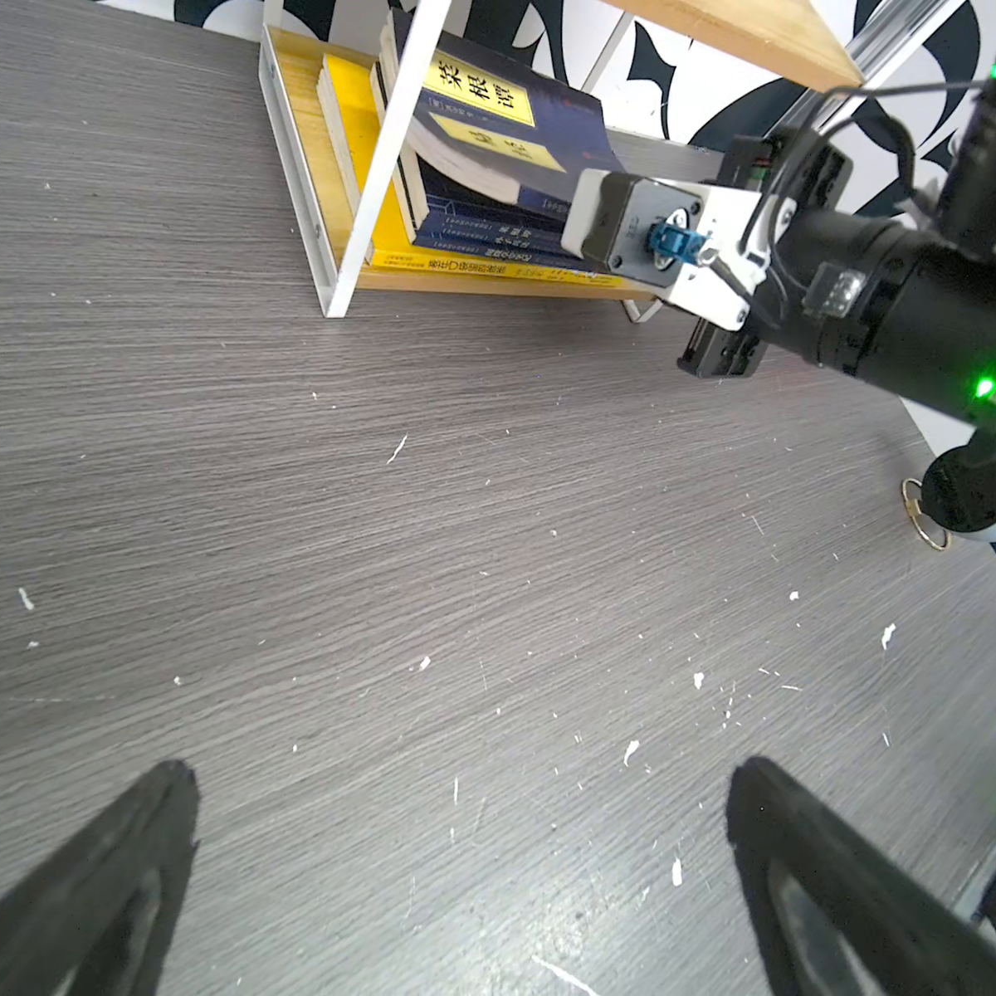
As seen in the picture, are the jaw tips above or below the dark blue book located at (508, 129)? Below
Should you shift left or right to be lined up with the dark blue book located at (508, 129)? Right
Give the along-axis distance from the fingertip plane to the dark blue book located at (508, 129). About 0.364 meters
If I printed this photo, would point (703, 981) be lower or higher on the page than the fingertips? Lower
